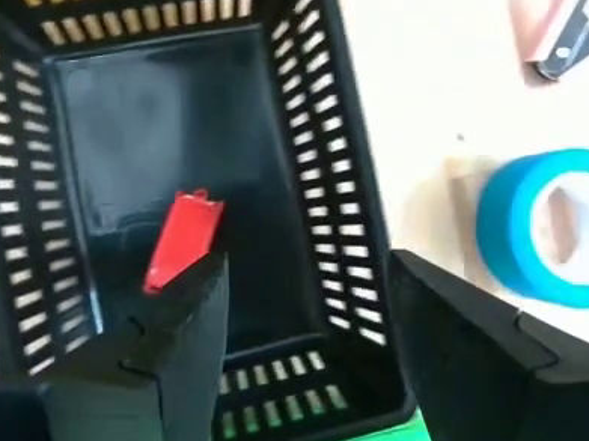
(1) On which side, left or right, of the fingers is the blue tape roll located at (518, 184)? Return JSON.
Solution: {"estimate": "right"}
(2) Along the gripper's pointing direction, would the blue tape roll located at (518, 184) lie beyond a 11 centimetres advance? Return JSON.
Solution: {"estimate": false}
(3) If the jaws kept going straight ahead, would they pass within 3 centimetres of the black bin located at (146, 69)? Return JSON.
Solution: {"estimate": false}
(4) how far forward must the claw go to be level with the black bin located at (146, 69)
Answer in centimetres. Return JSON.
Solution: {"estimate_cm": 9.6}
